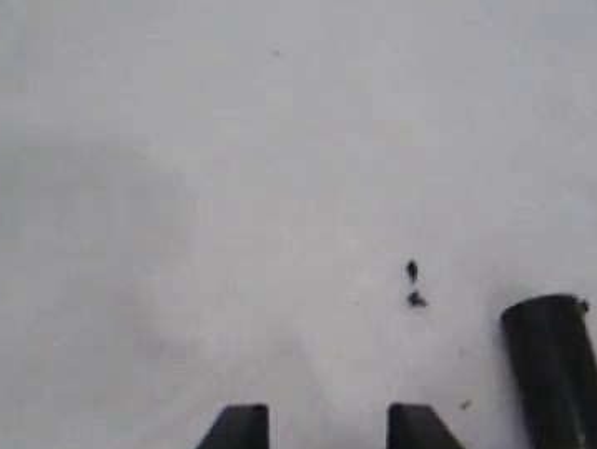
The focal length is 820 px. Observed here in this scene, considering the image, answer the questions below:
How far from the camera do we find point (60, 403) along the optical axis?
16.2 cm

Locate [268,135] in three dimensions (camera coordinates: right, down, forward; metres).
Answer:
(-0.007, -0.021, 0.198)

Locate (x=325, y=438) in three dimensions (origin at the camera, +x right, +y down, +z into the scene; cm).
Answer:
(0.6, 4.4, 16.9)

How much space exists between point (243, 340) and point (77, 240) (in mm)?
41

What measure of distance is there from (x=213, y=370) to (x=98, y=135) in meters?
0.06

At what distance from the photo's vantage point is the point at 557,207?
0.672ft

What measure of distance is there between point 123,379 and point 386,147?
8.5 centimetres

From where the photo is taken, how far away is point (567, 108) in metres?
0.22

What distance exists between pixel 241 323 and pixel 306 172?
0.04 m

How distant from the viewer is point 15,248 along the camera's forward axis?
174 mm

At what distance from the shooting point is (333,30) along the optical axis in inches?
8.47

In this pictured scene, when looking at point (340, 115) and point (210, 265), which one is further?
point (340, 115)

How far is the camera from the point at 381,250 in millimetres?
190

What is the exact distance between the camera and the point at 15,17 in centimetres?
19.8

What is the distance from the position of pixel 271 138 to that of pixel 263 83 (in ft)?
0.05

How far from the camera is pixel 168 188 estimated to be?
0.19 m

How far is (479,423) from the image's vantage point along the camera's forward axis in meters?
0.18

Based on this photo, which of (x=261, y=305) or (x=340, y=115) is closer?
(x=261, y=305)

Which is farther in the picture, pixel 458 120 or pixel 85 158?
pixel 458 120

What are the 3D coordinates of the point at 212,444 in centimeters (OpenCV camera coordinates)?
(-1.1, 2.7, 10.1)

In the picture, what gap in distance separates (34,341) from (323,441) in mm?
62
